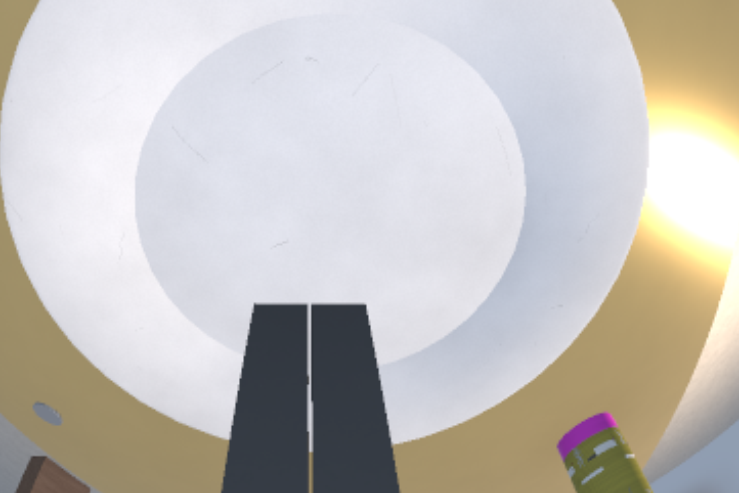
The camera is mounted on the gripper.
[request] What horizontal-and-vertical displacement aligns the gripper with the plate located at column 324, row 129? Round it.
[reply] Right by 0 centimeters; up by 3 centimeters.
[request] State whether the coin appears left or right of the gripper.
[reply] Left.
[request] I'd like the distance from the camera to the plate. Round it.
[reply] 12 centimeters.
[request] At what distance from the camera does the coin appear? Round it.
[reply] 20 centimeters.
